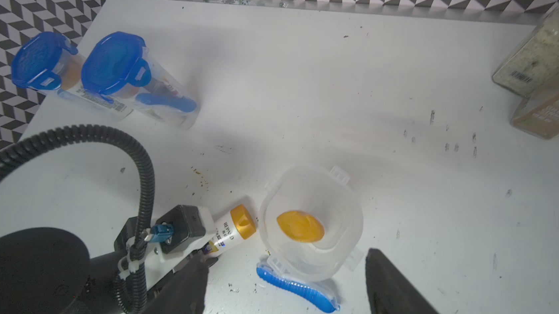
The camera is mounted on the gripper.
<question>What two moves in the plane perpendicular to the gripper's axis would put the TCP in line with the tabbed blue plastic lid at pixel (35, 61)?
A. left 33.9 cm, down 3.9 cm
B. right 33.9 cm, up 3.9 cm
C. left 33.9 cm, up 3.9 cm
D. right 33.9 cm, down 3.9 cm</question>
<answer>C. left 33.9 cm, up 3.9 cm</answer>
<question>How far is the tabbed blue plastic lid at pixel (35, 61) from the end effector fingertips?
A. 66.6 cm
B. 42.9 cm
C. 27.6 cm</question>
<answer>B. 42.9 cm</answer>
